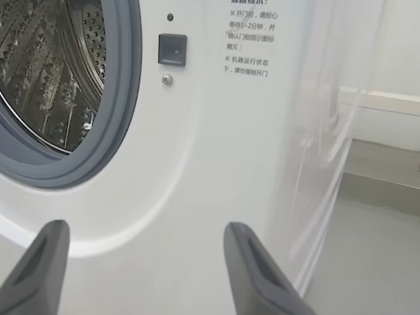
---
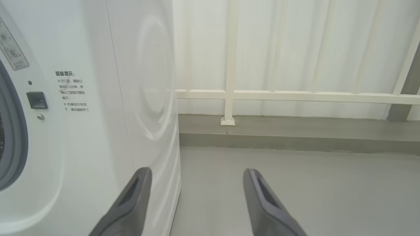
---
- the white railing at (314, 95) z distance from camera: 122.6 centimetres
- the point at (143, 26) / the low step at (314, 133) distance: 100.7 centimetres
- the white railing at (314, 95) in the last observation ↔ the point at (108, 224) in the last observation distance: 128.5 centimetres
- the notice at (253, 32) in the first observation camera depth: 25.8 centimetres
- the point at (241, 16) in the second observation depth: 118.9 centimetres
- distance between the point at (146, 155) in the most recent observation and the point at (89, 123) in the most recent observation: 15.8 centimetres
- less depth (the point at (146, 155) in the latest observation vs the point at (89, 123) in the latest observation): the point at (89, 123) in the latest observation
